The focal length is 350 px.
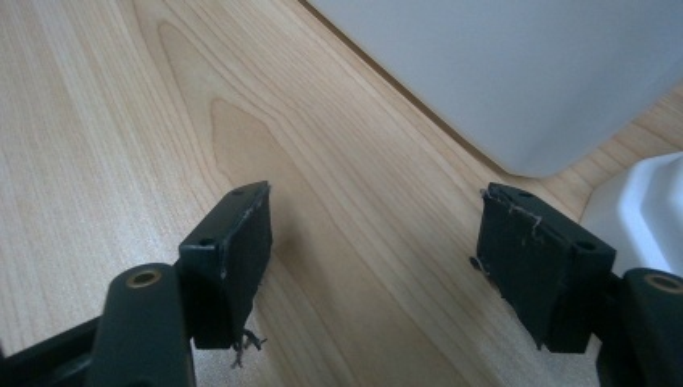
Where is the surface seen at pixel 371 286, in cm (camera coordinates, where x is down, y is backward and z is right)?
(2.7, -10.1, 0.9)

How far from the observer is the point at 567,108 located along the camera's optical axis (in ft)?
0.27

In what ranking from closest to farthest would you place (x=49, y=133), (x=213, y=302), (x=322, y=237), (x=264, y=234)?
(x=213, y=302)
(x=264, y=234)
(x=322, y=237)
(x=49, y=133)

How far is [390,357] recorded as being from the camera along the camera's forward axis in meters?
0.09

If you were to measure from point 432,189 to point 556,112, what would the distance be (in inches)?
1.67

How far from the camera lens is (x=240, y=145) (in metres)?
0.12

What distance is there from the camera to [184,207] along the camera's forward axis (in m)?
0.11

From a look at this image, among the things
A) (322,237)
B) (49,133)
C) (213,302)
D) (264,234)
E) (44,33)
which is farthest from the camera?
(44,33)

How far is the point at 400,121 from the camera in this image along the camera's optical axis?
131 mm

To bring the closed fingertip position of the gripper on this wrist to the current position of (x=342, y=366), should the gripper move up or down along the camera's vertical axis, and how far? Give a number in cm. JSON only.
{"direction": "down", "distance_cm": 3.9}

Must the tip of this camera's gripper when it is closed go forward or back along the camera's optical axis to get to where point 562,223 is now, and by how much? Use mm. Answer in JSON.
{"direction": "back", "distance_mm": 42}

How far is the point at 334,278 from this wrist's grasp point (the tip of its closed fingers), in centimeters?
2.4

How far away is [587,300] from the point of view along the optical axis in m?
0.07

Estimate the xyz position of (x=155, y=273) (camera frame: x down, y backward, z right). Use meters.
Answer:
(0.015, -0.064, -0.034)

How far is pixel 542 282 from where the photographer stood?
69 millimetres

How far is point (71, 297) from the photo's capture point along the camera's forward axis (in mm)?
99

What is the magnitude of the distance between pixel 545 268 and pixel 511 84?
0.05 m

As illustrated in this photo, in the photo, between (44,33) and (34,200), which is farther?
(44,33)

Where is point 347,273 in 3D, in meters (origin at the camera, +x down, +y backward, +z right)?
(0.024, -0.103, 0.002)

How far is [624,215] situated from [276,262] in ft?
0.32

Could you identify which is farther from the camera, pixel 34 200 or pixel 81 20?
pixel 81 20

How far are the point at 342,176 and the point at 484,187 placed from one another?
48mm

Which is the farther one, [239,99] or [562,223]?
[239,99]

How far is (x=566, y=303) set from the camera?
0.215 feet

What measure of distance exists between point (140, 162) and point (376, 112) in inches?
3.40

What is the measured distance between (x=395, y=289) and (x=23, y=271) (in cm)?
11.0

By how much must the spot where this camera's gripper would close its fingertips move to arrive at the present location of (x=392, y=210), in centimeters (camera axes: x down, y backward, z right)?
(-0.1, 0.0, 0.8)
